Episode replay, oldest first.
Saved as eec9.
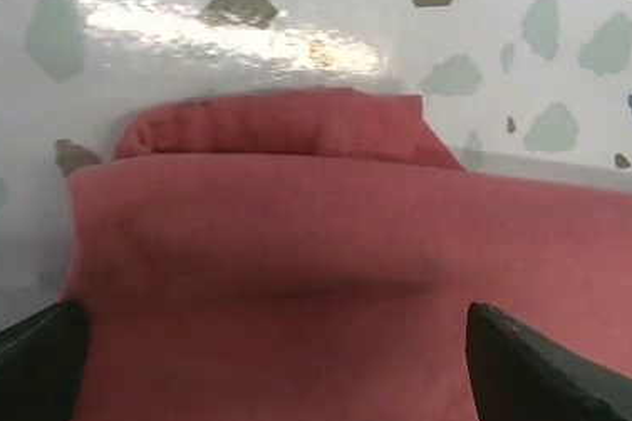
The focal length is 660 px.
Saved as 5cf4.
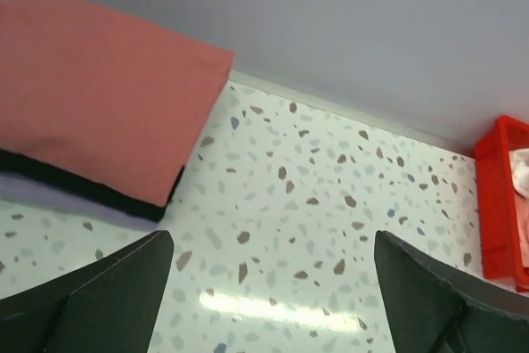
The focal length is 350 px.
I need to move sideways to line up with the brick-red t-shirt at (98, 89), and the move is 20 centimeters to the left.
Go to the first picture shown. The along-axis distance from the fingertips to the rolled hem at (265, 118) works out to 4 centimeters.
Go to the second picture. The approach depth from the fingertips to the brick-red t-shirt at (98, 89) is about 24 centimeters.
